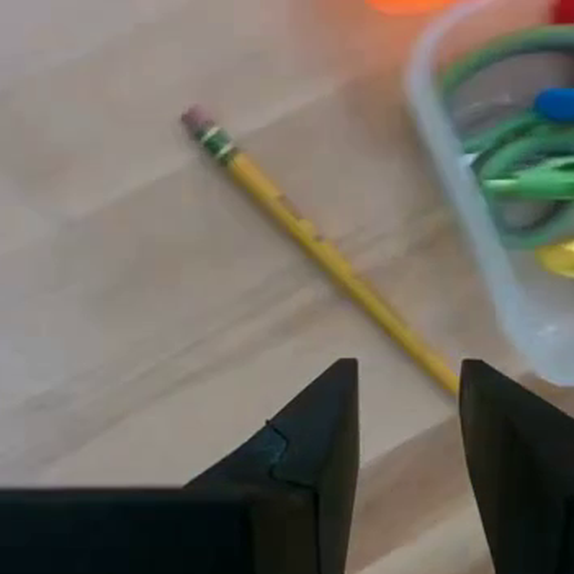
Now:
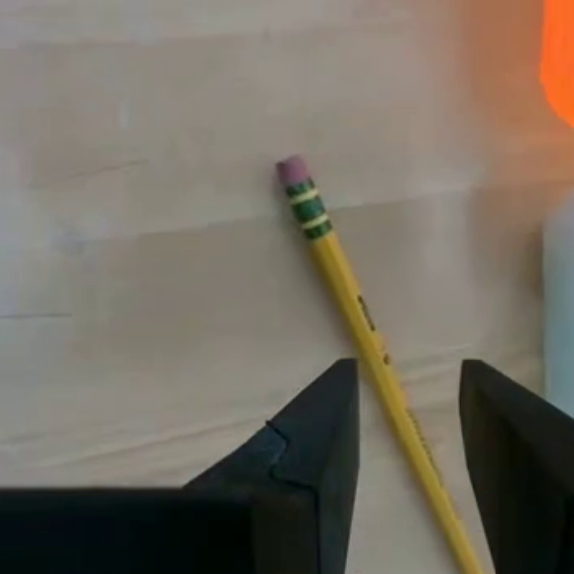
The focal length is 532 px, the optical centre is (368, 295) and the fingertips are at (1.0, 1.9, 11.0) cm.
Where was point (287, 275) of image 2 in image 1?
[220, 199]
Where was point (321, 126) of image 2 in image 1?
[204, 78]
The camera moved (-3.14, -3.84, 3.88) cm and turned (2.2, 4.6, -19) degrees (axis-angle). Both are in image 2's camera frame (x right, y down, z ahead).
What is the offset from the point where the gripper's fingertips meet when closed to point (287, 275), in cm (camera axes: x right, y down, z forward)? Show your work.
Match in image 1: (220, 199)
Lens distortion: small
Corrected for the turn = (220, 199) rotated by (-2.2, -4.6, 19) degrees = (212, 167)
Disparity in y = 167 - 275 = -108 px
Pixels from centre = 167 - 295 = -128 px
Depth = (focal length * move down - pixels from centre * move ahead) / disparity = (532 * (-3.84) - (-128) * 3.88) / (-108) = (-2042.88 - (-496.64)) / (-108) = -1546.24 / (-108) = 14.3 cm
Right of the camera = (x - centre x) * depth / focal length = (287 - 368) * 14.3 / 532 = -2.2 cm
Down from the camera = (y - centre y) * depth / focal length = (275 - 295) * 14.3 / 532 = -0.5 cm
Offset = (right, down, depth) - fingertips = (-2.2, -0.5, 14.3) - (1.0, 1.9, 11.0) = (-3.2, -2.4, 3.3) cm
Between the fingers? no
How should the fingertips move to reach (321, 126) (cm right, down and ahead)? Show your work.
Match in image 1: (204, 78)
Lens distortion: small
Corrected for the turn = (204, 78) rotated by (-2.2, -4.6, 19) degrees = (238, 48)
Disparity in x = 238 - 321 = -83 px
Pixels from centre = 238 - 368 = -130 px
Depth = (focal length * move right - pixels from centre * move ahead) / disparity = (532 * (-3.14) - (-130) * 3.88) / (-83) = (-1670.48 - (-504.4)) / (-83) = -1166.08 / (-83) = 14.0 cm
Right of the camera = (x - centre x) * depth / focal length = (321 - 368) * 14.0 / 532 = -1.2 cm
Down from the camera = (y - centre y) * depth / focal length = (126 - 295) * 14.0 / 532 = -4.4 cm
Offset = (right, down, depth) - fingertips = (-1.2, -4.4, 14.0) - (1.0, 1.9, 11.0) = (-2.2, -6.3, 3.0) cm
Between the fingers? no
